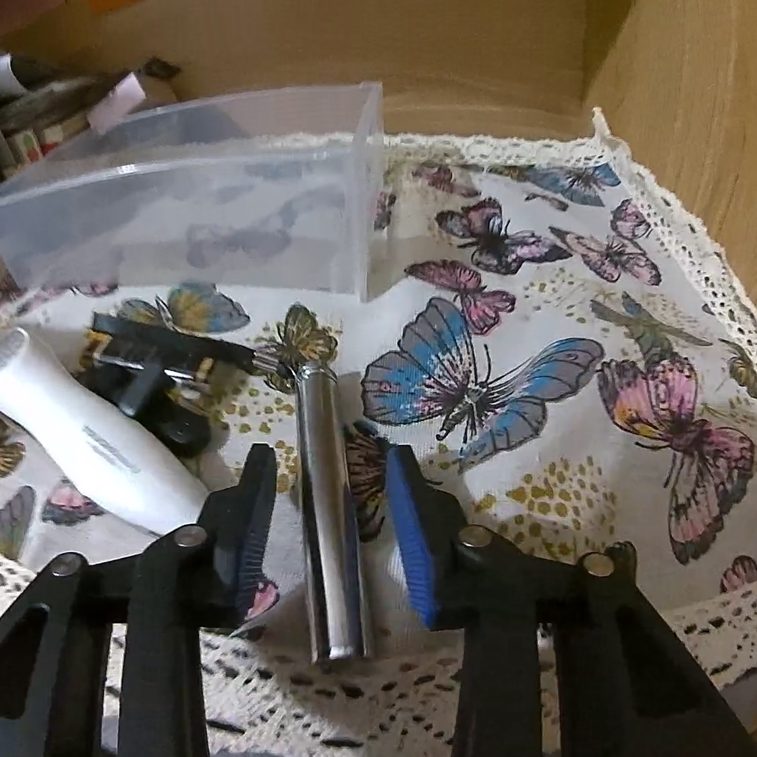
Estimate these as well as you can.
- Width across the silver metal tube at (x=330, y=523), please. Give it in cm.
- approx. 1.5 centimeters
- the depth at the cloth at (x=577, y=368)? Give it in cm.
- approx. 13.6 centimeters
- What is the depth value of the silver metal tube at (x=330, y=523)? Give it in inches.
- approx. 4.3 inches
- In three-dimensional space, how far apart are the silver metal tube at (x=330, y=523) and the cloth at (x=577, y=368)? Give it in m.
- approx. 0.105 meters
